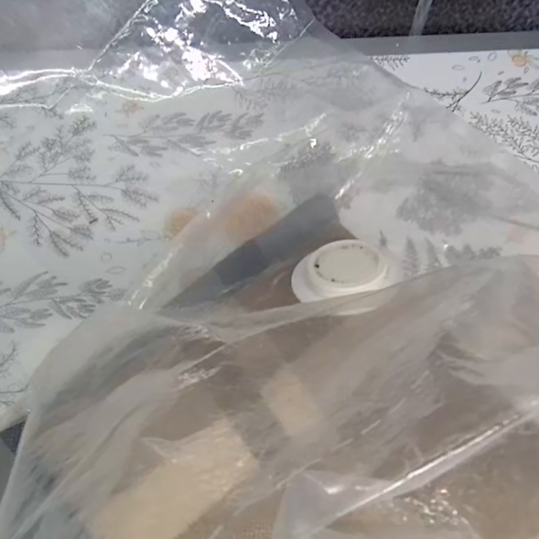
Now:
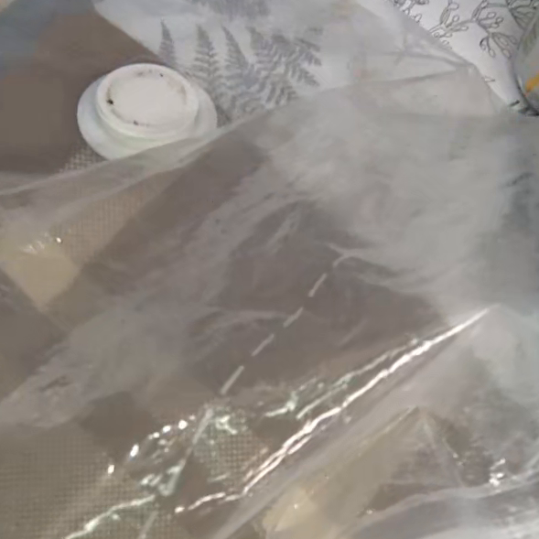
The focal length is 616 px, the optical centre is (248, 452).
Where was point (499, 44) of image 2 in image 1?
out of view
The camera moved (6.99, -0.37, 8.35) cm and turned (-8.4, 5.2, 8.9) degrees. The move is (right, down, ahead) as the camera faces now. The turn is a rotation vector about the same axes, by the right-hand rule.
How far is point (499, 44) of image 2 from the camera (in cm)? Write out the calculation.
Same point in image 1: out of view, so can't triangulate
Estimated depth ~ 34.4 cm
